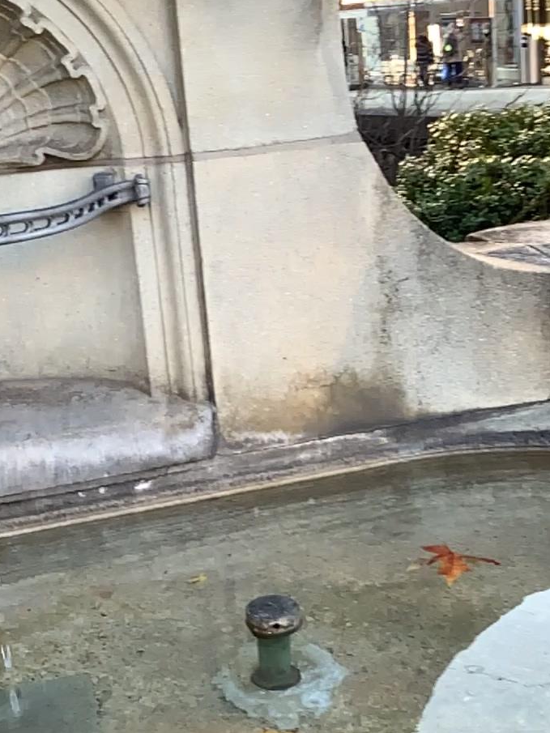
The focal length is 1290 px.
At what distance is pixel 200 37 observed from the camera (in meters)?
2.16

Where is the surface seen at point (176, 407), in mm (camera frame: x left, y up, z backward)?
(181, -75, -2349)

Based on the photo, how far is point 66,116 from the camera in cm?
224

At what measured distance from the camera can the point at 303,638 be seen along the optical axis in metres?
2.36

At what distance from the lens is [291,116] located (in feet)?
7.33

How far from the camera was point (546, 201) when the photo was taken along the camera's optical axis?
142 inches

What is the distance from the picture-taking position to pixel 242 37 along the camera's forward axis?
2.18m

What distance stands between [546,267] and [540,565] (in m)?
0.57

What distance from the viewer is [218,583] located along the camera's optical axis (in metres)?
2.37

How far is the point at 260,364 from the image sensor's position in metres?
2.34

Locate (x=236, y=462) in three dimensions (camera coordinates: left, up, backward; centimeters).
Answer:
(7, -18, -237)

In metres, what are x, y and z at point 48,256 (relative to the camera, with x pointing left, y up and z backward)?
(0.40, 0.20, -2.28)

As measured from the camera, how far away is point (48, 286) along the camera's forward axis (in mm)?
2299
